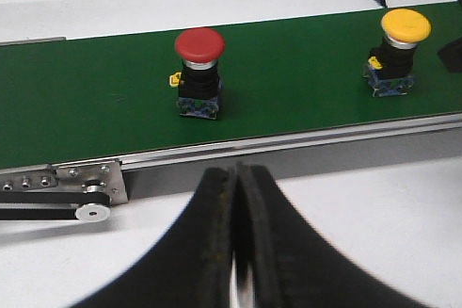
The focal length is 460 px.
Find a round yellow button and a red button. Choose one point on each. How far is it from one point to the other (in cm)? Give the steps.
Round yellow button: at (406, 26), depth ≈ 36.6 cm
Red button: at (199, 45), depth ≈ 34.3 cm
Gap across the image ≈ 16.3 cm
Depth gap = 36.6 − 34.3 = 2.3 cm
Distance = √(gap across the image² + depth gap²) = √(16.3² + 2.3²) = 16.5 cm
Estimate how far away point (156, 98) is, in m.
0.412
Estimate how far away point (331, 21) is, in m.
0.484
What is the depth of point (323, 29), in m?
0.475
